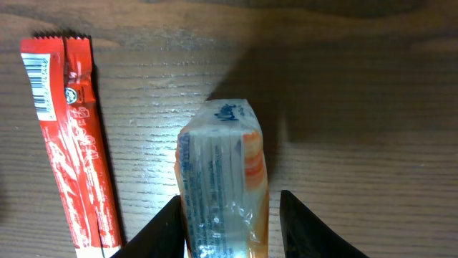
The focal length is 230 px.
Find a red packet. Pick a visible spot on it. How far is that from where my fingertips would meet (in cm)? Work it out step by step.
Where the fingertips would meet: pixel (226, 213), depth ≈ 9.5 cm
Red packet: pixel (53, 54), depth ≈ 10.8 cm
Forward = object depth - fingertip depth = 10.8 - 9.5 = 1.3 cm
Right of the fingertips ≈ -8.2 cm
Down from the fingertips ≈ -6.9 cm
Total distance = √(forward² + right² + down²) = √(1.3² + (-8.2)² + (-6.9)²) = 10.8 cm
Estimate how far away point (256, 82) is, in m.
0.113
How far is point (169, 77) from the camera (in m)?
0.116
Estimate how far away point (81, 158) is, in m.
0.123
